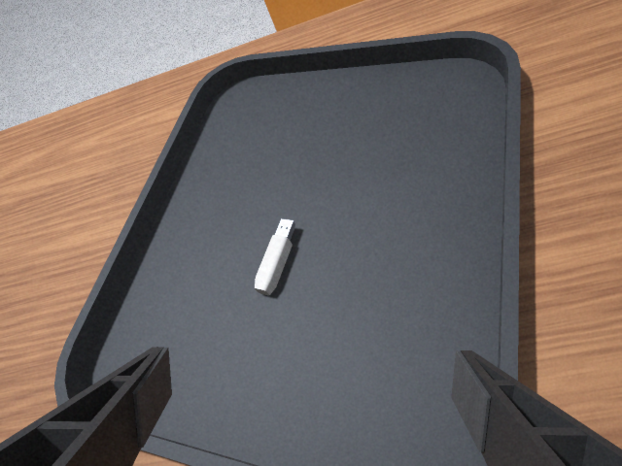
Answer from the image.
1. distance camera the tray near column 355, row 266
23.2 cm or so.
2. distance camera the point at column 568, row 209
I'd say 21.7 cm.
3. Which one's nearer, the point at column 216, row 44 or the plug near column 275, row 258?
The plug near column 275, row 258, it seems.
